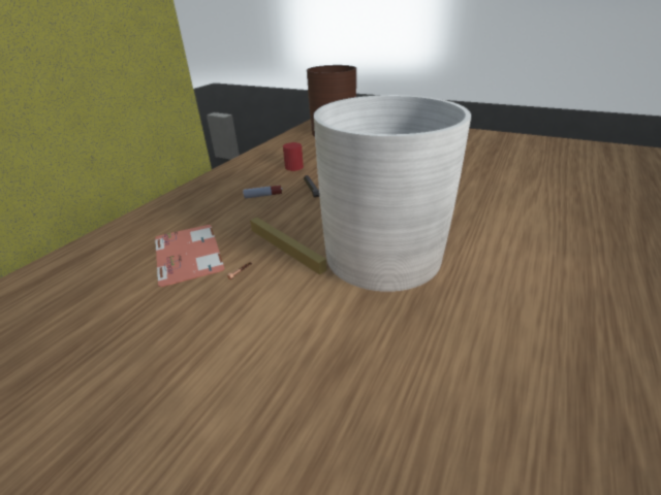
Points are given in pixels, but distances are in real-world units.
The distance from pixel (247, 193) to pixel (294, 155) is 9.6 centimetres.
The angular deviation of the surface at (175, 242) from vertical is 90°.
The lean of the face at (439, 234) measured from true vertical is 3°.
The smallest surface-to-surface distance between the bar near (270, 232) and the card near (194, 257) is 3.6 centimetres.
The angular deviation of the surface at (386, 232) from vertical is 2°.
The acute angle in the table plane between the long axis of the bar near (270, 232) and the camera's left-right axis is 47°.
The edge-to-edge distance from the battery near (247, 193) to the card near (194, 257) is 6.2 centimetres.
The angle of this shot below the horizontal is 34°.
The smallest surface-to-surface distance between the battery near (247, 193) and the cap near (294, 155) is 6.3 centimetres.
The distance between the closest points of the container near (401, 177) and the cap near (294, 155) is 16.8 centimetres.
